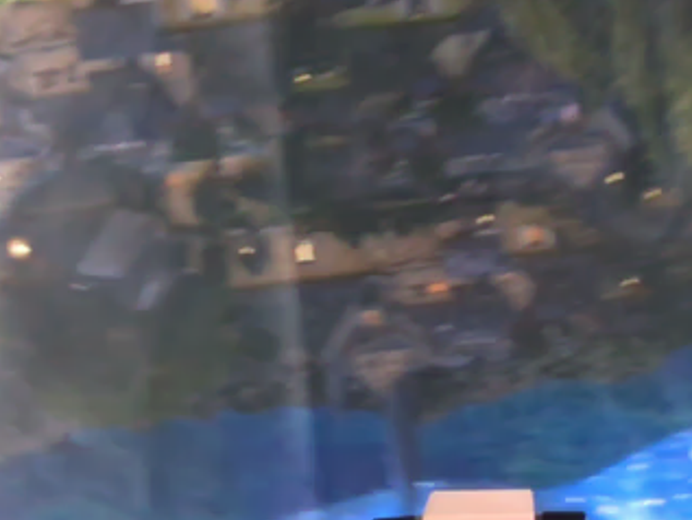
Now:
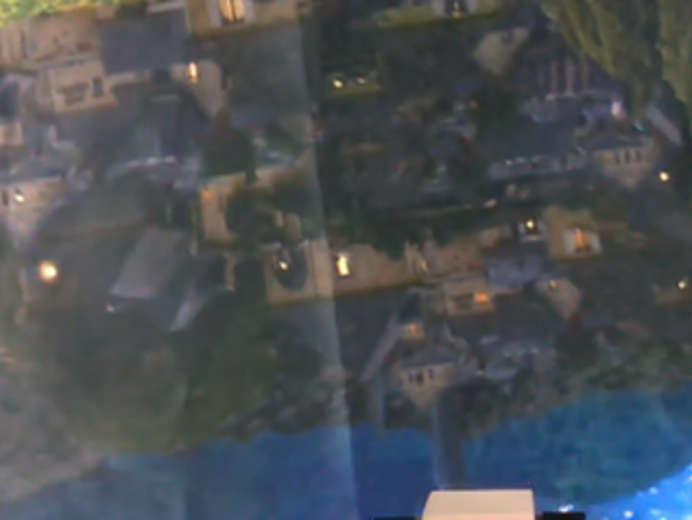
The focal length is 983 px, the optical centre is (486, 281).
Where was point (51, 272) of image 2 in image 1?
[22, 249]
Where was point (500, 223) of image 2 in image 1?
[458, 217]
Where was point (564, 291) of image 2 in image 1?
[517, 284]
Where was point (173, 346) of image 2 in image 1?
[139, 325]
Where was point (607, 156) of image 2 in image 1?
[562, 156]
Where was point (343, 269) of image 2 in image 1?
[306, 256]
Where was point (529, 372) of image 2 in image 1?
[482, 360]
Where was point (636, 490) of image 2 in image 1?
[583, 477]
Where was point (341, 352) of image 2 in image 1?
[302, 336]
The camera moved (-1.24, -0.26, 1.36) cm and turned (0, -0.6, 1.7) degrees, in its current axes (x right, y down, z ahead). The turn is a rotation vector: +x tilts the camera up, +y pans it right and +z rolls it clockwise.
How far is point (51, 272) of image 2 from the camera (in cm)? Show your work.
Same point in image 1: (22, 249)
Lens distortion: small
Corrected for the turn = (22, 249) rotated by (0, 0.6, -1.7) degrees = (34, 263)
Shift in x = 34 - 51 = -17 px
Pixels from centre = 34 - 486 = -452 px
Depth = (focal length * move right - pixels from centre * move ahead) / shift = (983 * (-1.24) - (-452) * 1.36) / (-17) = (-1218.92 - (-614.72)) / (-17) = -604.2 / (-17) = 35.5 cm
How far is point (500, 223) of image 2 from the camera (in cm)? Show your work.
Same point in image 1: (458, 217)
Lens distortion: small
Corrected for the turn = (458, 217) rotated by (0, 0.6, -1.7) degrees = (466, 218)
Shift in x = 466 - 500 = -34 px
Pixels from centre = 466 - 486 = -20 px
Depth = (focal length * move right - pixels from centre * move ahead) / shift = (983 * (-1.24) - (-20) * 1.36) / (-34) = (-1218.92 - (-27.2)) / (-34) = -1191.72 / (-34) = 35.1 cm
